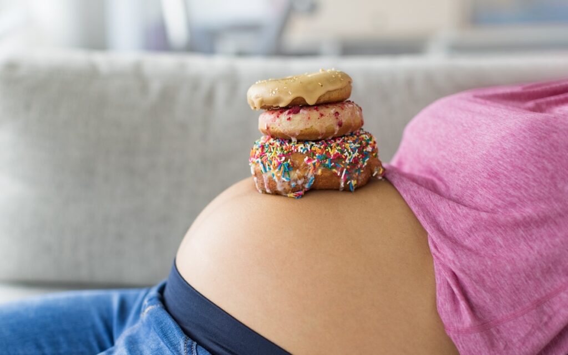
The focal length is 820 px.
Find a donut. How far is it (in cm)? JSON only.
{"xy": [314, 163], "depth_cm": 64.3}
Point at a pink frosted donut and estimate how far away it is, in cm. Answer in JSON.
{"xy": [312, 121], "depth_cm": 64.0}
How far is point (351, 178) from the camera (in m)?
0.655
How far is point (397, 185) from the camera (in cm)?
67.4
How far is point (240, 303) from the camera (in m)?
0.629
